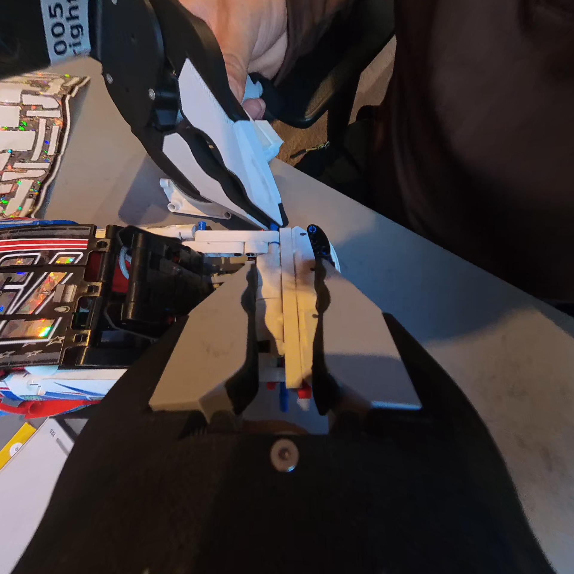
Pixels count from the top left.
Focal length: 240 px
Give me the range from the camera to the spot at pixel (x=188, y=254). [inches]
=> 5.4 in
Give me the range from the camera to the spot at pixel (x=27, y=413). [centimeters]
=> 13.9 cm
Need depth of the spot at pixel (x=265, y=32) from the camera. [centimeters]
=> 17.7 cm
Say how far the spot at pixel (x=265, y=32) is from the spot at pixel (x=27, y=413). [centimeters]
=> 29.4 cm
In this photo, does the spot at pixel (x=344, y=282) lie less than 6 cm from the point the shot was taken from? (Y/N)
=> N
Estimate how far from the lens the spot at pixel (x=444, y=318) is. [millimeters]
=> 187 mm
